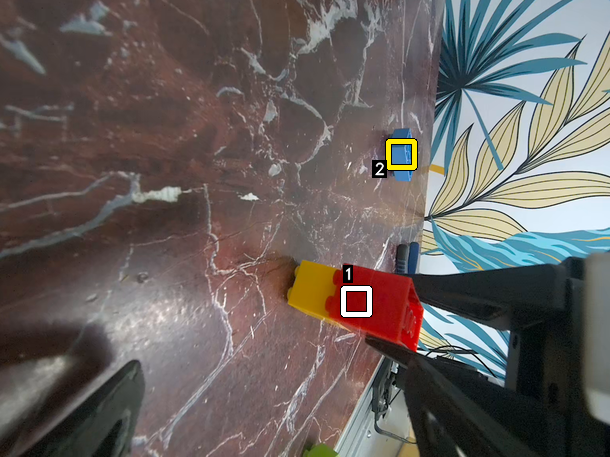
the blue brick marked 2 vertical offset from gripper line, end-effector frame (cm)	up by 0.3
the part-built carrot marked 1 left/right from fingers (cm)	right by 4.5
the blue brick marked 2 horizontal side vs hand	right
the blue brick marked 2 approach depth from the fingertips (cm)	28.1
